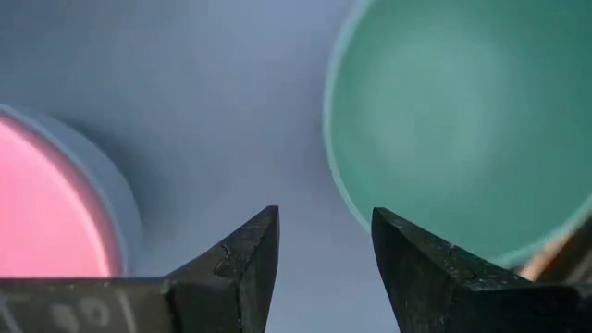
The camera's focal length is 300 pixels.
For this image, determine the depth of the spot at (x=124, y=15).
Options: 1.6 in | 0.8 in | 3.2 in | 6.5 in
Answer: 6.5 in
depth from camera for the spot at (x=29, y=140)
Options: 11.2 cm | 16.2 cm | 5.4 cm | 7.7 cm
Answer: 11.2 cm
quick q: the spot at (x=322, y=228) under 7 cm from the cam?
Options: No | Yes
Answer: No
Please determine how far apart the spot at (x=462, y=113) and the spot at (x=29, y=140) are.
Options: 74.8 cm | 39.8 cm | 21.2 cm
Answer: 21.2 cm
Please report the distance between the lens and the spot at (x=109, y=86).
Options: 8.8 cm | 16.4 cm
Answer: 16.4 cm
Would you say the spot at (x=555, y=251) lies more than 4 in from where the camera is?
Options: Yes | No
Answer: Yes
